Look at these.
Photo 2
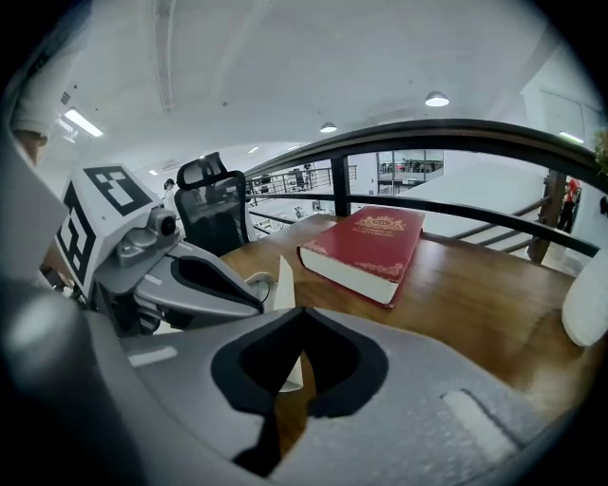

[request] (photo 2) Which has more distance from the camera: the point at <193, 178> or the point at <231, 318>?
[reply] Probably the point at <193, 178>.
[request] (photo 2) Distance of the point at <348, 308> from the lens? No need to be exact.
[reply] Somewhere near 17 centimeters.
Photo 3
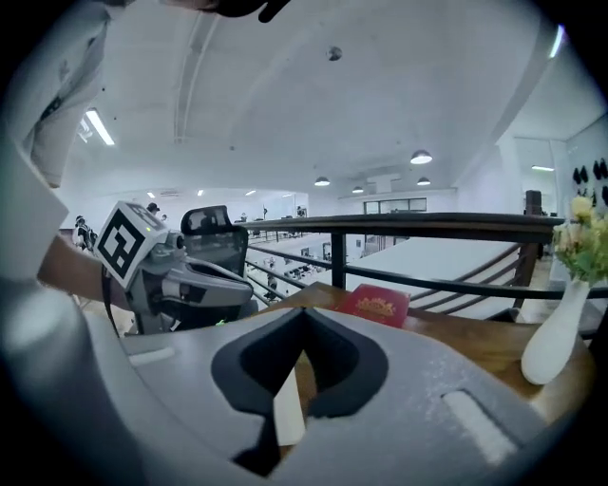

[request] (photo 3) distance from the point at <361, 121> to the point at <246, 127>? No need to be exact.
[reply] They're about 267 centimeters apart.
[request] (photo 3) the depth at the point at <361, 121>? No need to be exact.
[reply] Depth: 261 centimeters.
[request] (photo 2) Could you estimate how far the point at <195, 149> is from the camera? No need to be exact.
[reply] Depth: 316 centimeters.
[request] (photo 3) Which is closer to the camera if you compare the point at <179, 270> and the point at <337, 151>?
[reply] The point at <179, 270>.
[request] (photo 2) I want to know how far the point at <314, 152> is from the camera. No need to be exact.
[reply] About 53 centimeters.
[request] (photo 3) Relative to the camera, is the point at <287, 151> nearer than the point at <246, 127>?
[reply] No
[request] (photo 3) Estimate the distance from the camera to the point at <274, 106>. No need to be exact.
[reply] Depth: 224 centimeters.
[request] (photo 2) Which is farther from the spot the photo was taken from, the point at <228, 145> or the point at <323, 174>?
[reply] The point at <323, 174> is the farther one.
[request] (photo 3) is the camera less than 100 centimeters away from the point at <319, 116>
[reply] No
